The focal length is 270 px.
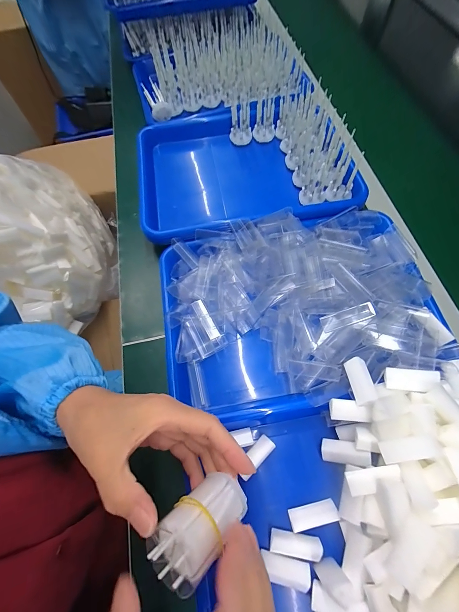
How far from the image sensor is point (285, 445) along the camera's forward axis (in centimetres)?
28.7

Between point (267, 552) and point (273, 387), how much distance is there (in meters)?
0.152

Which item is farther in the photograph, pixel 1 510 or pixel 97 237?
pixel 97 237

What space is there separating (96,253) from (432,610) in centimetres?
67.6

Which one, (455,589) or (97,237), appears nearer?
(455,589)

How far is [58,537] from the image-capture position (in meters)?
0.198

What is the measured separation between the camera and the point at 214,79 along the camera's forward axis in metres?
0.595

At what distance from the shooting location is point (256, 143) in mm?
494

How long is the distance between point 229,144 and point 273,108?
0.295ft

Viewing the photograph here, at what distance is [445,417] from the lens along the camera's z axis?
0.779 feet

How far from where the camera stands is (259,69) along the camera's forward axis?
1.869ft

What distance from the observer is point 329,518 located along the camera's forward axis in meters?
0.242

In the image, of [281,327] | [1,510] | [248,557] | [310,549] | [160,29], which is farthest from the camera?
[160,29]

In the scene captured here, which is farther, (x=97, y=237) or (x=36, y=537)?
(x=97, y=237)

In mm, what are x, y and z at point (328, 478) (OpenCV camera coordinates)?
(102, 177, 267)

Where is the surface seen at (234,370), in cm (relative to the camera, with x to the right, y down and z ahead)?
(0.7, 8.0, 32.9)

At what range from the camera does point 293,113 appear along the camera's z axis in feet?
1.502

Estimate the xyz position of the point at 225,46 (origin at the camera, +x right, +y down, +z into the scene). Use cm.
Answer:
(-0.7, -50.9, 56.0)

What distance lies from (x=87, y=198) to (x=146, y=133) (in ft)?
1.163

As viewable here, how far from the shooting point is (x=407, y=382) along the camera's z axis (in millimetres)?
257

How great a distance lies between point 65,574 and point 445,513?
0.995 feet

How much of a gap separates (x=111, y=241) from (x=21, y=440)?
61.8 cm

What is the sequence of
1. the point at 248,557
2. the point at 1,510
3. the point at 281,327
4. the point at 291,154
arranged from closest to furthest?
1. the point at 248,557
2. the point at 1,510
3. the point at 281,327
4. the point at 291,154
